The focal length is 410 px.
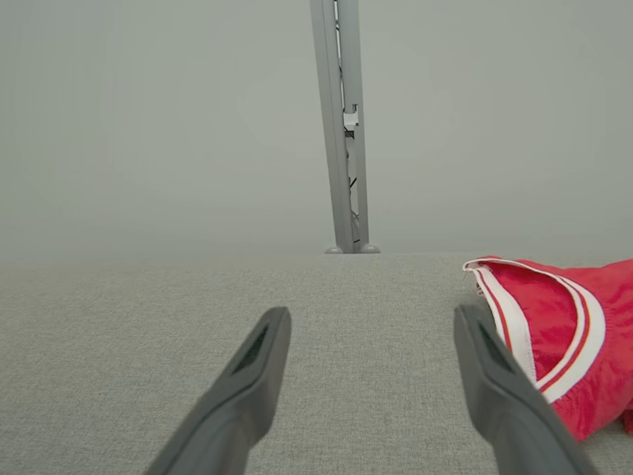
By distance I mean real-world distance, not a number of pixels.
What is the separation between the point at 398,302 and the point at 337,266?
108 millimetres

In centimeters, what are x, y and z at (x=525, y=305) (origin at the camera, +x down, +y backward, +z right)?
(5.2, -29.2, 15.9)

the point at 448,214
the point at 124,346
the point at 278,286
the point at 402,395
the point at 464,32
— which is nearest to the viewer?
the point at 402,395

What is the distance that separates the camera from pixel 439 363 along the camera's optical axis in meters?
0.302

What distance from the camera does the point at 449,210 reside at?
0.763m

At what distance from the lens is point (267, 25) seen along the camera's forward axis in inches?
27.25

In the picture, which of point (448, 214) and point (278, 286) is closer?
point (278, 286)

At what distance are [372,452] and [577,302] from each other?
0.180 metres

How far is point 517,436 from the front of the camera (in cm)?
6.7

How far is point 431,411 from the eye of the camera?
26.2 centimetres

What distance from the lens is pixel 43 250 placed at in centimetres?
94.2

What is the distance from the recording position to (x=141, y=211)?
86.4 centimetres

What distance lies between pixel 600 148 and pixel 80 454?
818 millimetres

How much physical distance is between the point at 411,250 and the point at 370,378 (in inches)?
21.47

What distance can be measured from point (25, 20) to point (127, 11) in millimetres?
182

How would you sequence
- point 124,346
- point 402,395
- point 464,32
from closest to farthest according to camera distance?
1. point 402,395
2. point 124,346
3. point 464,32

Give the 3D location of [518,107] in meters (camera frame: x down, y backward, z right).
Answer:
(-0.219, -0.671, 0.338)

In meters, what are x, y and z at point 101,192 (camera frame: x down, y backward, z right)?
(-0.085, -0.861, -0.418)

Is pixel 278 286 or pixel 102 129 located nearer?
pixel 278 286

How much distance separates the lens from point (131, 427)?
0.282 metres

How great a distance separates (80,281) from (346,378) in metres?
0.375

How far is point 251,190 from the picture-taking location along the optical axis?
2.652ft

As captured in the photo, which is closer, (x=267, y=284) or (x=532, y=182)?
(x=267, y=284)
